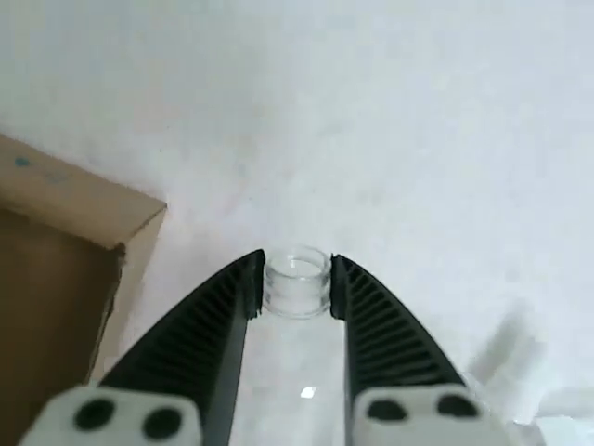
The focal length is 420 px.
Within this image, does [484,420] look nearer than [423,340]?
Yes

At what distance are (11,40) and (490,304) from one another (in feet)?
0.72

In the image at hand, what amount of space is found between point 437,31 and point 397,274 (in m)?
0.10

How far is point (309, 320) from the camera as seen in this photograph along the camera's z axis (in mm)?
186

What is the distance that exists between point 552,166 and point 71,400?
18.6 centimetres

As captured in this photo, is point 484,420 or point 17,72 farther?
point 17,72

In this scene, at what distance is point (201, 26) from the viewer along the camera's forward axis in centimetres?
15.5

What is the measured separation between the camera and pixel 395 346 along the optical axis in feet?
0.32

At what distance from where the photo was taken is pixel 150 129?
16.3 cm

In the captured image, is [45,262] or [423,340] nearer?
[423,340]

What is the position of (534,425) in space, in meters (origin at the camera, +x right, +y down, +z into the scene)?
(0.111, 0.098, 0.203)

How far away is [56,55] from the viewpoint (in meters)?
0.15

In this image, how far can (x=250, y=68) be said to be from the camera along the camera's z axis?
15.9 cm

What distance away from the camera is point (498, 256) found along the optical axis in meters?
0.18

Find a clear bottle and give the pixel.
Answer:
(297,277)

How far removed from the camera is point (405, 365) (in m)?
0.09

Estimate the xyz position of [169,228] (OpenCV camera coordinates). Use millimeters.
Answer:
(-56, 2, 172)

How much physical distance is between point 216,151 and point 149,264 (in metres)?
0.06
